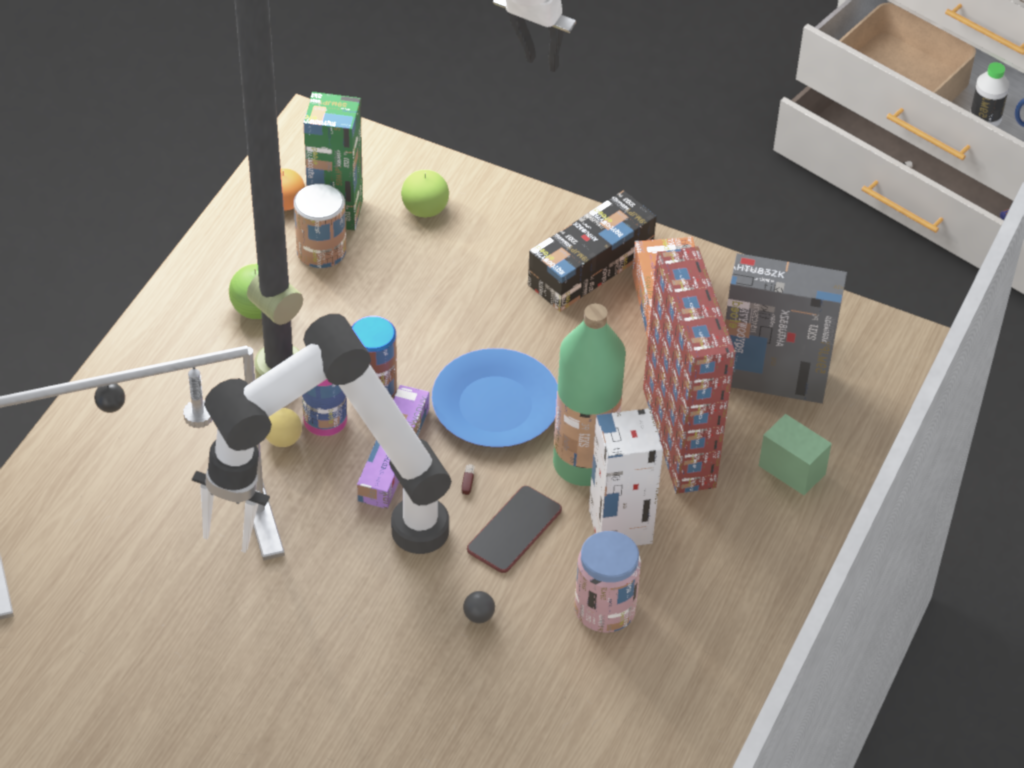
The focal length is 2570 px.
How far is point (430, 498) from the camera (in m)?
3.389
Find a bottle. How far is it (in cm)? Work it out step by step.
Location: (586, 392)
Edge pixels: (557, 392), (621, 397)
Apparent span = √((621 - 557)² + (397 - 392)²) = 64 px
Actual span ≈ 8.7 cm
Distance from the camera = focal length · actual span / apparent span = 2570 · 8.7 / 64 = 349.4 cm
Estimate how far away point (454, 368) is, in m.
3.664
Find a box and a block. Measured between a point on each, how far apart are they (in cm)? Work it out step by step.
Box: pixel (335, 149), depth ≈ 373.4 cm
Block: pixel (794, 454), depth ≈ 351.2 cm
Difference in the image plane ≈ 77.8 cm
Depth difference = 373.4 - 351.2 = 22.2 cm
Total distance = √(difference in the image plane² + depth difference²) = √(77.8² + 22.2²) = 80.9 cm
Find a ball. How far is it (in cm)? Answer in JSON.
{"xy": [110, 398], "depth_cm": 321.8}
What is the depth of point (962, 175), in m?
4.860
